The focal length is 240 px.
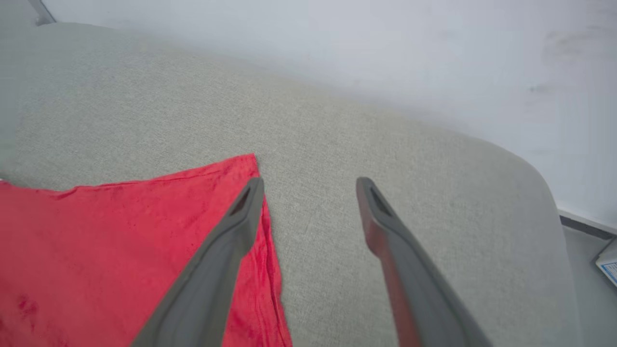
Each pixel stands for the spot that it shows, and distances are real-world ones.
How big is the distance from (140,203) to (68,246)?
0.261ft

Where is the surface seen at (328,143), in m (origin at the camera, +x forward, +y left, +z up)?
(0.333, -0.031, 0.039)

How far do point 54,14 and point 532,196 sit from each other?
4.748 feet

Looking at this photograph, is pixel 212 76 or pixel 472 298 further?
pixel 212 76

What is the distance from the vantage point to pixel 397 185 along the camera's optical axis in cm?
30.3

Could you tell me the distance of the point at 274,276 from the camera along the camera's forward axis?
232 millimetres

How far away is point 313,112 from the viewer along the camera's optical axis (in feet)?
1.22

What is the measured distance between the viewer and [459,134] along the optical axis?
1.291ft

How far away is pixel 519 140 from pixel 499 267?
414 millimetres

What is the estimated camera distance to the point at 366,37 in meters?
0.48

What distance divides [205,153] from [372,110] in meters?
0.27

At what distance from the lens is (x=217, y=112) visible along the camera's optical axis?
35.2cm

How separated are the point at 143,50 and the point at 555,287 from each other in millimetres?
741

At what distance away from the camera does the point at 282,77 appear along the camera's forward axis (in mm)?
428

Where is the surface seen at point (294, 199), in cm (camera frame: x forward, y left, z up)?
(27.9, 1.4, -3.4)

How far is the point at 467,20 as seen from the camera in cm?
39.6

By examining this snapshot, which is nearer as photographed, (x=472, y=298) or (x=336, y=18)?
(x=472, y=298)

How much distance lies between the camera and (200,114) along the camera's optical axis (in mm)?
348

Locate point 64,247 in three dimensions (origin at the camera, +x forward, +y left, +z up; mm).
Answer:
(234, 252, -81)

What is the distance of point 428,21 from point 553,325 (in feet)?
1.56

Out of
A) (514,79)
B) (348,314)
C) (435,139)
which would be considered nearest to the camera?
(348,314)

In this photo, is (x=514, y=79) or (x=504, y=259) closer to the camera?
(x=504, y=259)

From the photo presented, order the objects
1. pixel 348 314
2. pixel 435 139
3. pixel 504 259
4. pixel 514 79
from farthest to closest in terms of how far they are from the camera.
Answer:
pixel 514 79 > pixel 435 139 > pixel 504 259 > pixel 348 314
